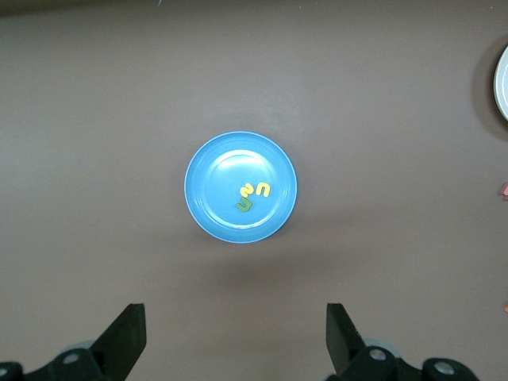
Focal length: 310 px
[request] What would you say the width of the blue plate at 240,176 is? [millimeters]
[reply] 196 mm.
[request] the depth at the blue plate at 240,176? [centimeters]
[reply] 56 cm.
